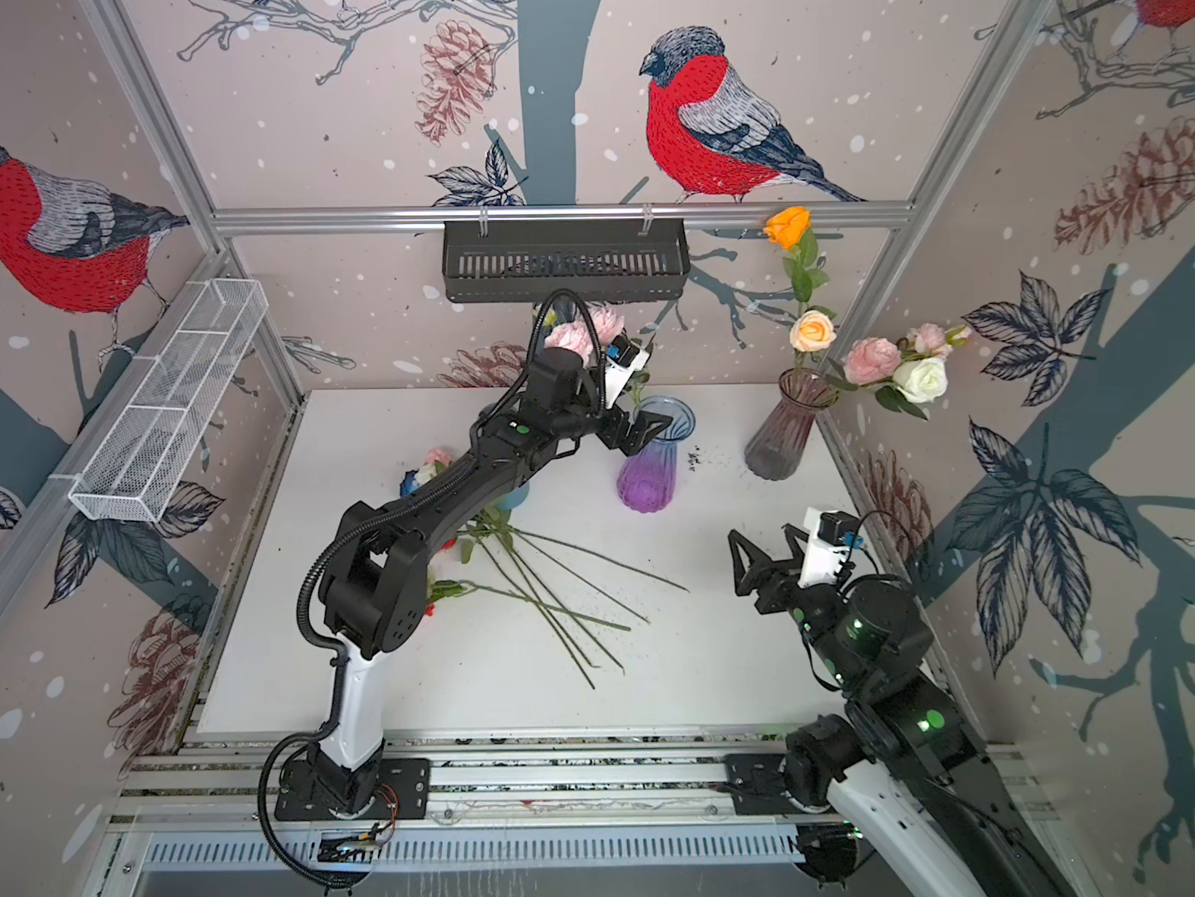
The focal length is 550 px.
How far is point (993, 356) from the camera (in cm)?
79.6
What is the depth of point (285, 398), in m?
1.26
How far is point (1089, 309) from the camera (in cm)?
65.3
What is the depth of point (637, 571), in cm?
96.0
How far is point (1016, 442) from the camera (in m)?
0.76
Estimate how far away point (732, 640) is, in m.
0.85
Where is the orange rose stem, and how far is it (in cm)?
(788, 226), 90.5 cm
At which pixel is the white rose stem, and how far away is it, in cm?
(916, 382), 66.8 cm
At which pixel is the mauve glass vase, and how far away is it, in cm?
(774, 451), 106.2 cm
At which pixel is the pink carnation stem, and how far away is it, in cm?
(873, 360), 82.9 cm
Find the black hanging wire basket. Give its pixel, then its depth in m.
(519, 265), 1.097 m
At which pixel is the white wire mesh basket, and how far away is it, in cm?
(209, 327), 91.9 cm
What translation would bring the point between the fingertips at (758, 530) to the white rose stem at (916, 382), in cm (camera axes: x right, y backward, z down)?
16.9, 5.4, -18.8
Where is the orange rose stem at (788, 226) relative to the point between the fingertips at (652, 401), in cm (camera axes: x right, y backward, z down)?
23.9, -7.3, -29.1
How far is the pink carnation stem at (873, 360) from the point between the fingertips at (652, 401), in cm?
33.7
